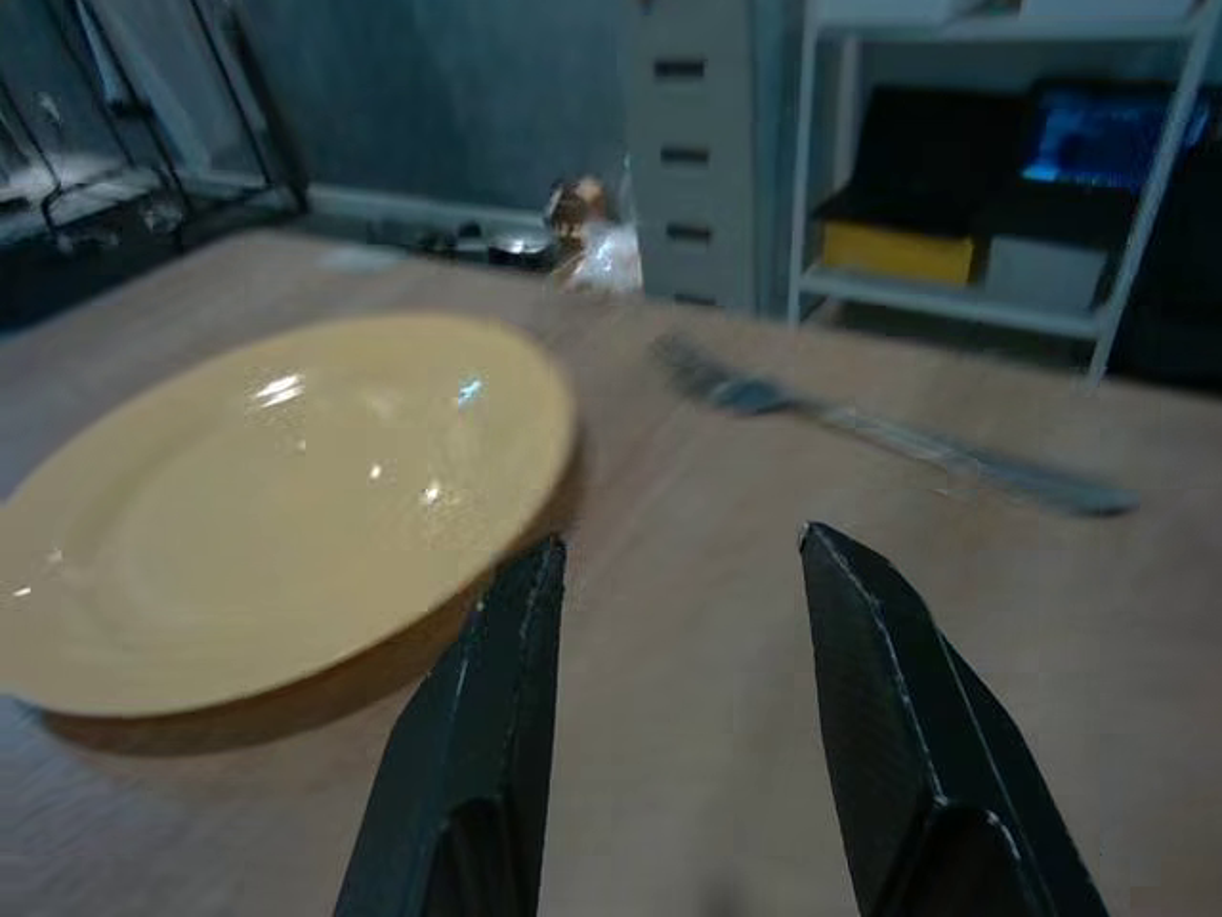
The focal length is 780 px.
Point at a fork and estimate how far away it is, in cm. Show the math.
Position in the image: (898, 438)
Endpoints: (659, 359), (1114, 515)
Apparent size = √((1114 − 659)² + (515 − 359)²) = 481 px
Real size ≈ 16.0 cm
Depth = focal length × real size ÷ apparent size = 780 × 16.0 ÷ 481 = 25.9 cm
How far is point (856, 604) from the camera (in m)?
0.09
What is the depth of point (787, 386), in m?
0.28
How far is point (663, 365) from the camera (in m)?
0.30
